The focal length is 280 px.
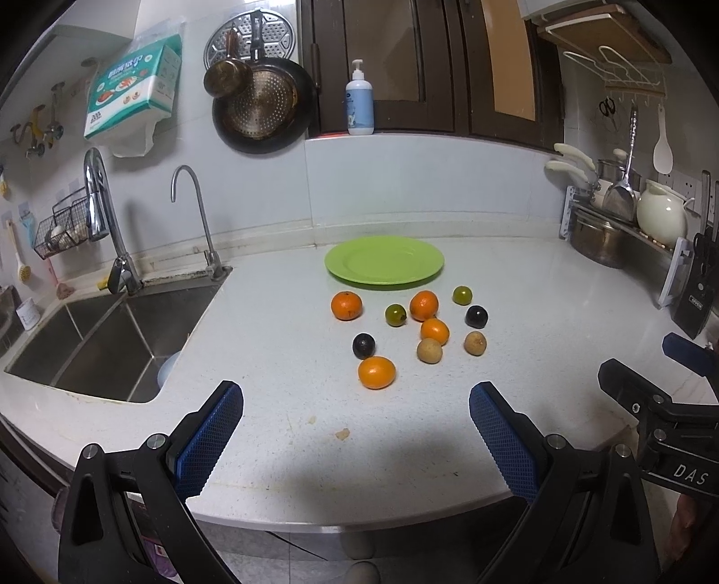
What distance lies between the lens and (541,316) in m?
0.35

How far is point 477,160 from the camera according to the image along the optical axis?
0.55 metres

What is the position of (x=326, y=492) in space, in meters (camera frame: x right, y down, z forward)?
(-0.023, 0.148, 0.180)

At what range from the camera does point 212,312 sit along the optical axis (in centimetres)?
41.5

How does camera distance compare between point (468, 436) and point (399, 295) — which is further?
point (399, 295)

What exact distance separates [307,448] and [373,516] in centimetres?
8.5

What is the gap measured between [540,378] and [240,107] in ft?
2.22

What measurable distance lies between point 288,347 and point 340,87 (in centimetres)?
59.0

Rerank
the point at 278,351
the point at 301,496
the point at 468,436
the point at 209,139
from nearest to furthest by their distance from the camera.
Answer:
the point at 301,496 → the point at 468,436 → the point at 278,351 → the point at 209,139

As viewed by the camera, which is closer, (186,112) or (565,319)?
(565,319)

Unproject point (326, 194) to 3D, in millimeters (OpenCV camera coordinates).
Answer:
(-67, -248, 585)

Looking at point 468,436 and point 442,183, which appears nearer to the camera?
point 468,436

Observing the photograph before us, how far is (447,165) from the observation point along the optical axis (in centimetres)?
56.2

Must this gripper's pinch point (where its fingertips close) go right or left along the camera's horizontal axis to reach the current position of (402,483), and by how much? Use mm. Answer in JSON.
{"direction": "right", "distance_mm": 37}

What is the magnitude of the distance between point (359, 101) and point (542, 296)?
53.3cm

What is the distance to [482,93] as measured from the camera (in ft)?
1.66

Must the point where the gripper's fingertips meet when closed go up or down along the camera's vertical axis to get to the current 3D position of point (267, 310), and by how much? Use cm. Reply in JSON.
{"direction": "up", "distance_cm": 2.7}

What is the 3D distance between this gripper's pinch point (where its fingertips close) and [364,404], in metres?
0.14

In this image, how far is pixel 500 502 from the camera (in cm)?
16.8

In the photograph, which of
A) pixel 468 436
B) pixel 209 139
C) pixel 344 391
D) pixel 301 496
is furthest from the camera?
pixel 209 139

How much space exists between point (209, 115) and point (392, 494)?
72.5 cm

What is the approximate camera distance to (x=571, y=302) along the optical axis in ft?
1.24

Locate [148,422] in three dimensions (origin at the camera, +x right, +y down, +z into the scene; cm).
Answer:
(-23.4, 13.3, 22.5)

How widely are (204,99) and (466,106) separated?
63.3 centimetres

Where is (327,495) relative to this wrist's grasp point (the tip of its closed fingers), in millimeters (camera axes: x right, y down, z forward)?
(-22, 114, 47)

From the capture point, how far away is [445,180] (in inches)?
22.90

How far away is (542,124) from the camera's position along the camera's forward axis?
0.54 metres
